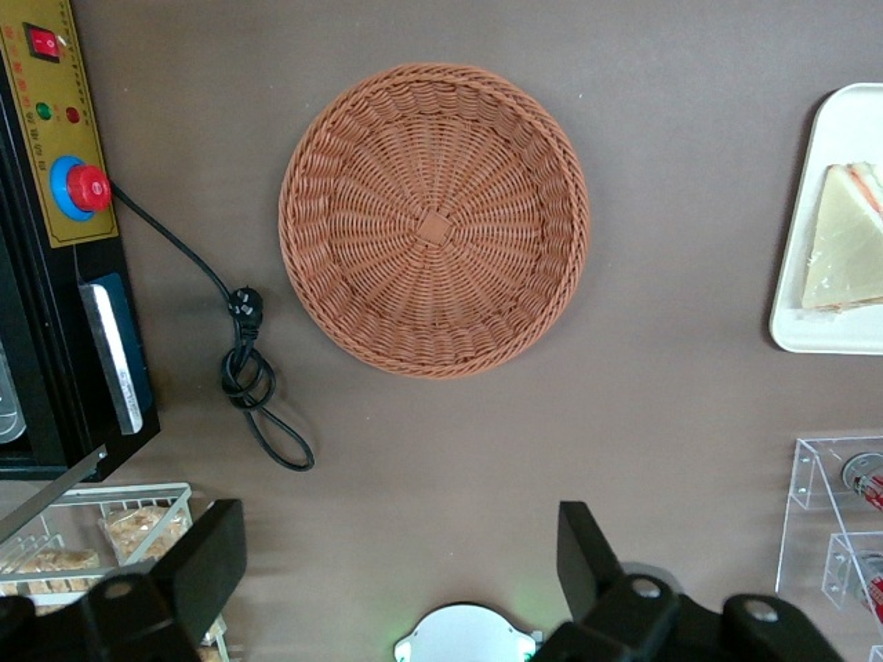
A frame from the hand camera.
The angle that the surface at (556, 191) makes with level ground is 62°.
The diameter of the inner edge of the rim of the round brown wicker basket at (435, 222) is 27.4cm.
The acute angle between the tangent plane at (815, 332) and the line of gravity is 87°.
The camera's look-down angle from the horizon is 73°.
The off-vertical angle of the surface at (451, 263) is 87°.
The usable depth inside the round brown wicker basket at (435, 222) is 4.3cm.
